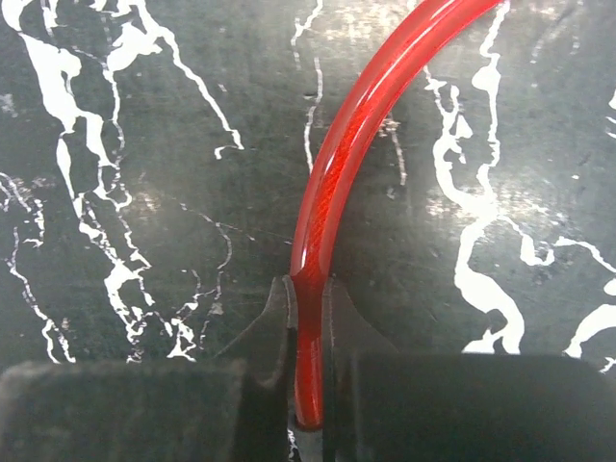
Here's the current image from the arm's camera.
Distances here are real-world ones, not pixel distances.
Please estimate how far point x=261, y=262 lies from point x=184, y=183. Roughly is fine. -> ~0.04 meters
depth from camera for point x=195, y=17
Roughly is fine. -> ~0.13 meters
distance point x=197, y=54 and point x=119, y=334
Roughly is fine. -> ~0.12 meters
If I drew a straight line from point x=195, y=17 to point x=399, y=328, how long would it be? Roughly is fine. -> ~0.13 meters
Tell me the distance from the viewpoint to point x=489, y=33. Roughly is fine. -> ~0.12 meters
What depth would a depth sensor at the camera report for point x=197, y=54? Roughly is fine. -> ~0.13 meters
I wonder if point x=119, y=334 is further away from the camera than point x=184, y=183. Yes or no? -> yes
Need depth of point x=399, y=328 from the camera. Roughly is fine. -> ~0.15 meters
